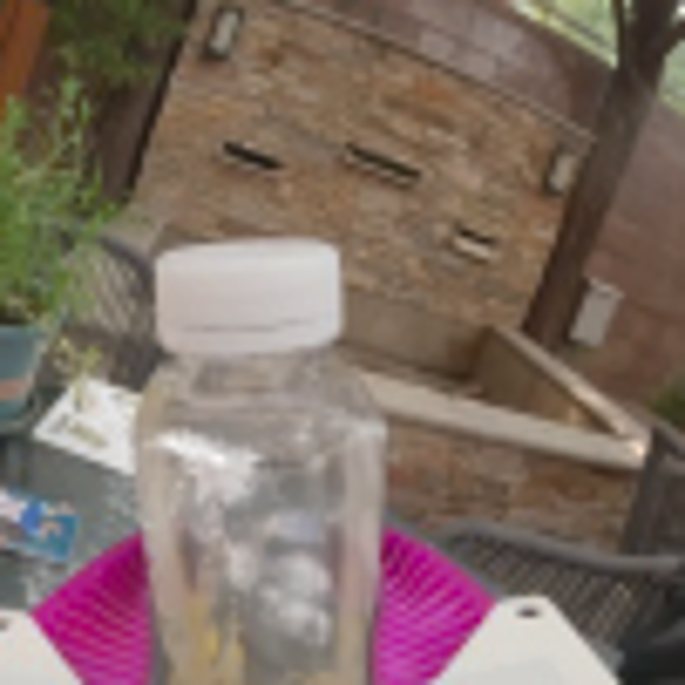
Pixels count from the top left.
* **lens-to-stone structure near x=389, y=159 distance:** 3.31 m
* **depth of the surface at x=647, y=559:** 0.71 m
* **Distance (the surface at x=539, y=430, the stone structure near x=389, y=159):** 1.89 m
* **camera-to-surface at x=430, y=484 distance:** 1.94 m
